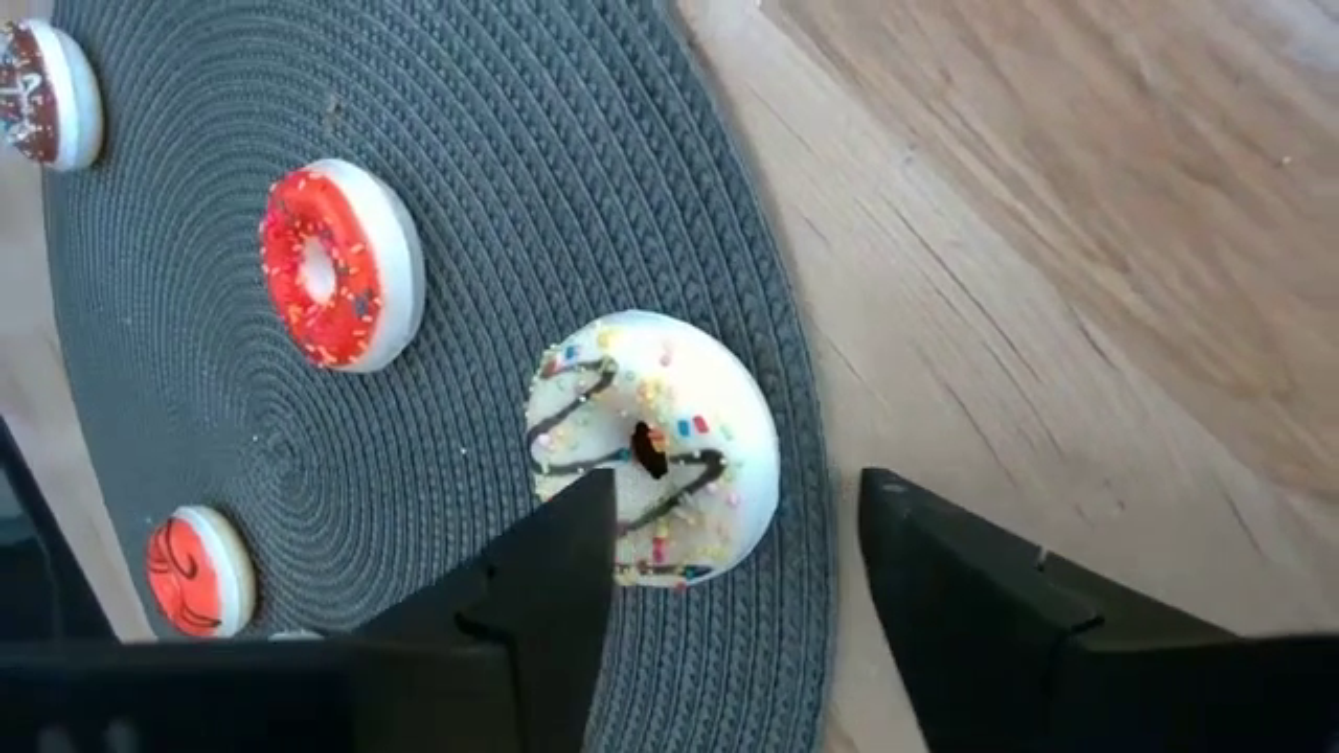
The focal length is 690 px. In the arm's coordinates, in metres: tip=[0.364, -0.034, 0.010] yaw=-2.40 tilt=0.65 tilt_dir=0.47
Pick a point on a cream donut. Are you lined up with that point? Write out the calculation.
Cream donut: pixel (653, 444)
Spot straight below the gripper: (751, 497)
Gap right in the image ≈ -0.012 m
Gap up in the image ≈ 0.009 m
Image right, in the arm's axes = (cos(yaw), sin(yaw)) = (cos(-2.40), sin(-2.40)) = (-0.737, -0.675)
Image up, in the arm's axes = (-sin(yaw), cos(yaw)) = (0.675, -0.737)
Move = gap right × image right + gap up × image up = -0.012 × (-0.737, -0.675) + 0.009 × (0.675, -0.737) = (0.015, 0.001) m
Goal = tip + move = (0.364, -0.034) + (0.015, 0.001) = (0.379, -0.033) m
Length of the move = √(0.015² + 0.001²) = 0.015 m
Lined up (within 0.02 m)? 0.015 < 0.02, so yes
